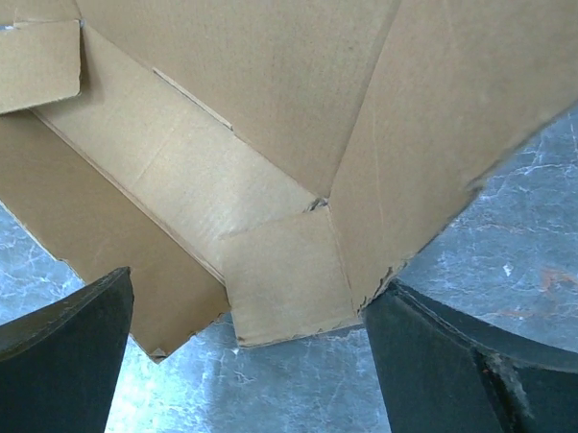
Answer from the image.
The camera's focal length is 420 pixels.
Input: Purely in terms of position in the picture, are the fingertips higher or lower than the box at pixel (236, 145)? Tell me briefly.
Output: In the picture, the fingertips appear lower than the box at pixel (236, 145).
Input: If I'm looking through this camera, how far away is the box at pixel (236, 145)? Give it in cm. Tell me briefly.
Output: 22 centimeters from the camera.
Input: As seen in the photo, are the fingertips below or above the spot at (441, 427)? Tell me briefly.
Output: In the photo, the fingertips are above the spot at (441, 427).
